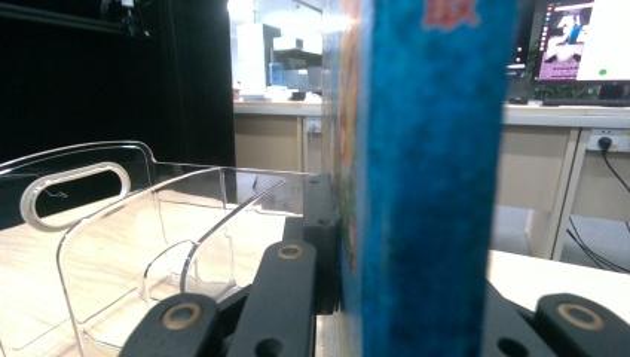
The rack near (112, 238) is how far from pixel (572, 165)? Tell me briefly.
Straight-line distance, pixel (572, 165) to the rack near (112, 238): 5.0 ft.
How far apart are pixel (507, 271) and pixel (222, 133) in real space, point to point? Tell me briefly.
The distance from pixel (507, 271) to pixel (222, 133) is 4.5 ft.
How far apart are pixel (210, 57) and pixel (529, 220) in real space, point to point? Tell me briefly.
The distance of pixel (210, 57) from pixel (529, 220) is about 6.1 ft.
